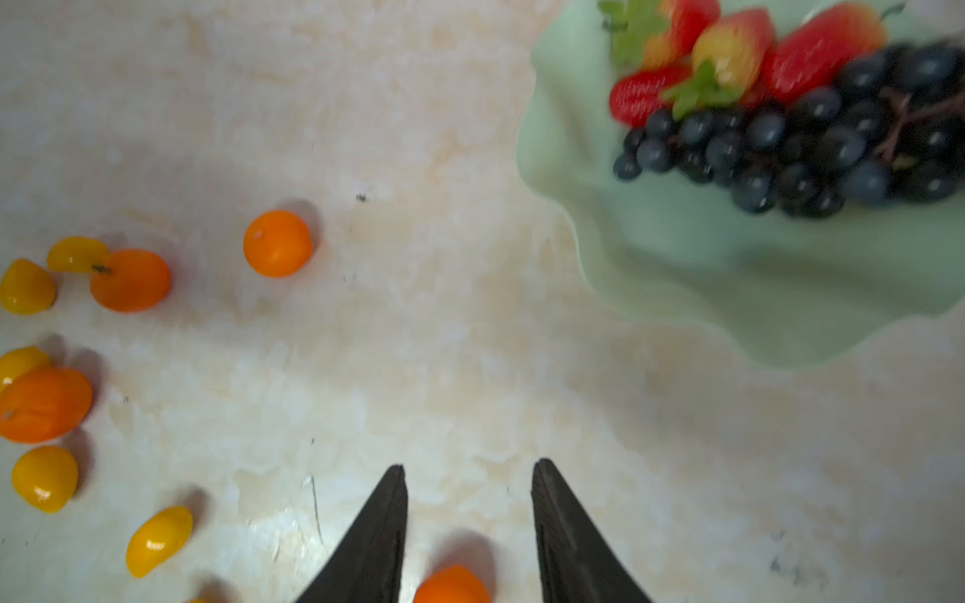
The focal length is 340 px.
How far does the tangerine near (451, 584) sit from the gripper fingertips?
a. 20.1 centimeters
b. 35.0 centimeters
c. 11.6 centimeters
c
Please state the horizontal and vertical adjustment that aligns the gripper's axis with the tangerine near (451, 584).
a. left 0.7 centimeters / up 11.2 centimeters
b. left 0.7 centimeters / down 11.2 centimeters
b
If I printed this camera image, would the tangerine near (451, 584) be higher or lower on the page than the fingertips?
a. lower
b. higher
a
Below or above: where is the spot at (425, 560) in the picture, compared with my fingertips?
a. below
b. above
a
